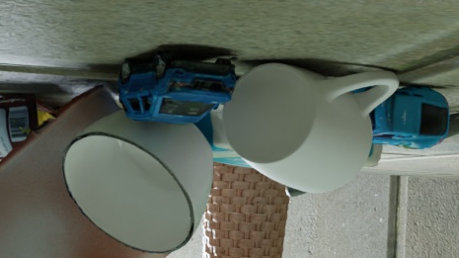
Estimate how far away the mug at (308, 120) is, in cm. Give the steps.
Opposite edges: (218, 123), (372, 123)
True span: about 10.4 cm
Span in pixels = 372 - 218 = 154 px
Focal length: about 910 px
Distance = focal length * true span / span in pixels = 910 * 10.4 / 154 = 61.5 cm
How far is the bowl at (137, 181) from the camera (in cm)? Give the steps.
Opposite edges: (62, 171), (213, 171)
True span: about 11.5 cm
Span in pixels = 213 - 62 = 151 px
Distance = focal length * true span / span in pixels = 910 * 11.5 / 151 = 69.3 cm
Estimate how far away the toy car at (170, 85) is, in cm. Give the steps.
Opposite edges: (118, 84), (233, 90)
True span: about 7.7 cm
Span in pixels = sqrt((233 - 118)^2 + (90 - 84)^2) = 115 px
Distance = focal length * true span / span in pixels = 910 * 7.7 / 115 = 60.9 cm
